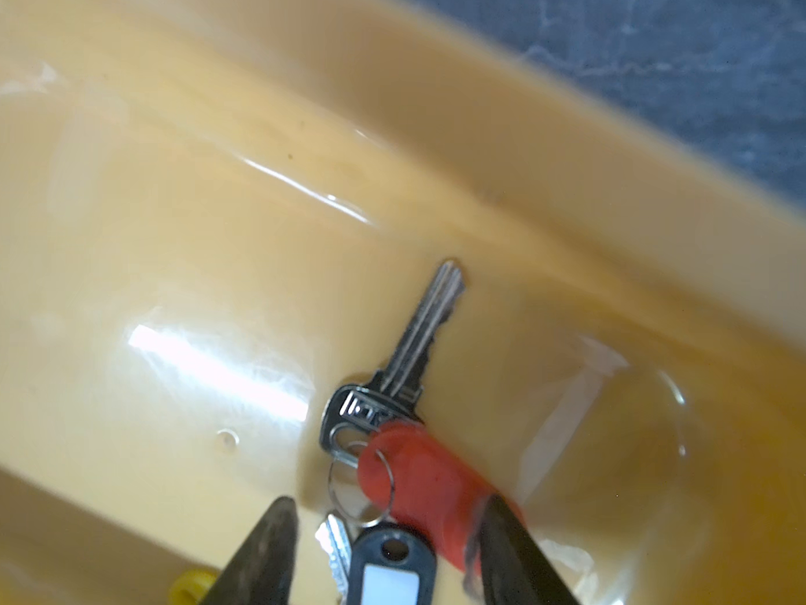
Query: left or right of the gripper, the red-tagged key?
a. right b. left
Result: a.
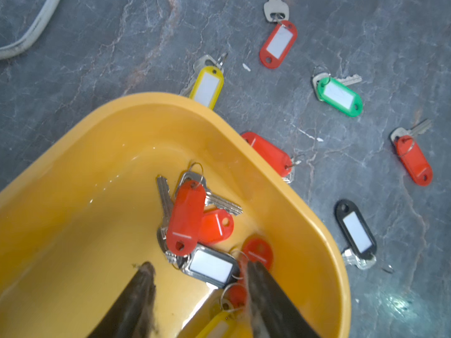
Query: left or right of the gripper, the red-tagged key located at (281,39)?
a. left b. right
Result: b.
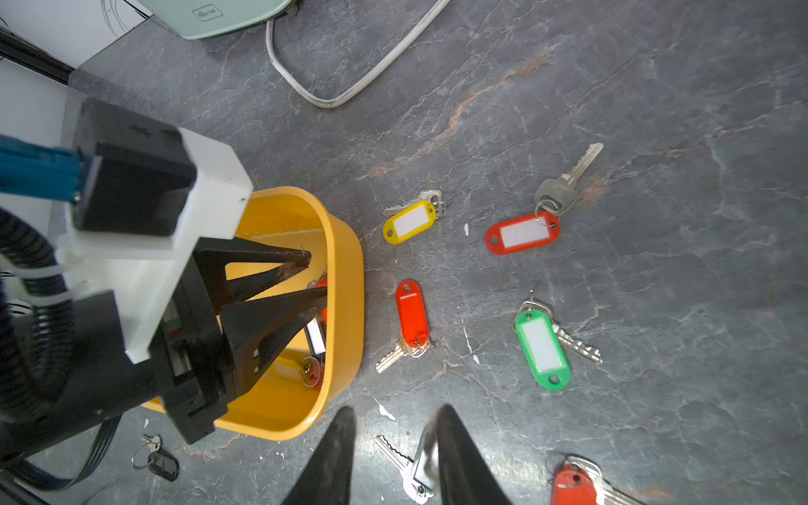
Query: left or right of the gripper, the red-tagged key located at (534,230)?
a. left b. right
Result: b.
